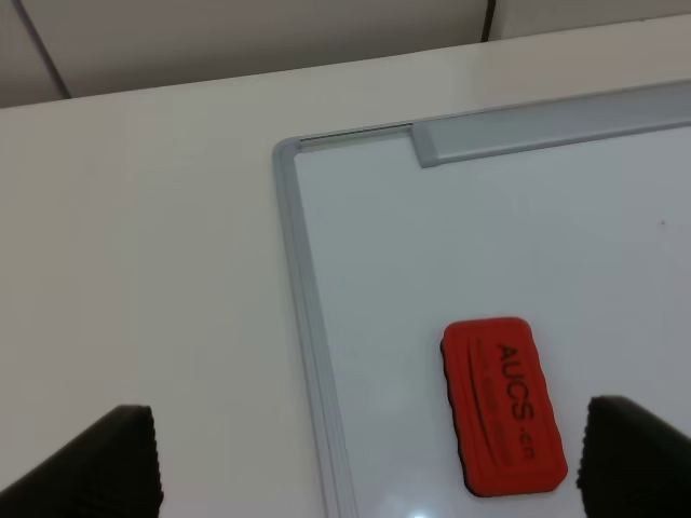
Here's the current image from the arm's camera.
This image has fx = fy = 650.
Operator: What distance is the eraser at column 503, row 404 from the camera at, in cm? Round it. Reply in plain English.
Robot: From the viewpoint of this photo, the eraser at column 503, row 404 is 38 centimeters away.
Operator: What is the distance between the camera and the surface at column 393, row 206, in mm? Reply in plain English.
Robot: From the lens, the surface at column 393, row 206 is about 474 millimeters away.
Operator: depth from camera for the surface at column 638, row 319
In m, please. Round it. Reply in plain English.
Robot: The camera sees the surface at column 638, row 319 at a depth of 0.42 meters.
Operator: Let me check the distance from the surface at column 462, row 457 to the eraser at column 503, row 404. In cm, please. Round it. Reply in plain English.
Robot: Measured point to point, the surface at column 462, row 457 and the eraser at column 503, row 404 are 4 centimeters apart.
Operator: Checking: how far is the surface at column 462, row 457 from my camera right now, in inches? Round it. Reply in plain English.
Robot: Looking through the camera, the surface at column 462, row 457 is about 14 inches away.
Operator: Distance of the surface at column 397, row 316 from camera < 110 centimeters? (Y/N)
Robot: Y
